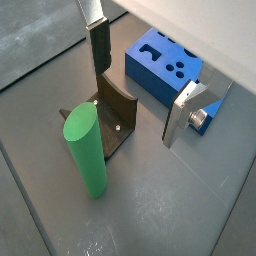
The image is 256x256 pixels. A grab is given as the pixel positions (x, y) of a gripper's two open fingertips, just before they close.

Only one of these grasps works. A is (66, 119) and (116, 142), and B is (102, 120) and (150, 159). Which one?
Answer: A

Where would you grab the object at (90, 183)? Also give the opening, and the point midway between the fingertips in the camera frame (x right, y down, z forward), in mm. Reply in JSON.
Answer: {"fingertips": [[61, 125], [114, 153]], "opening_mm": 76, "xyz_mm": [-48, 10, 195]}

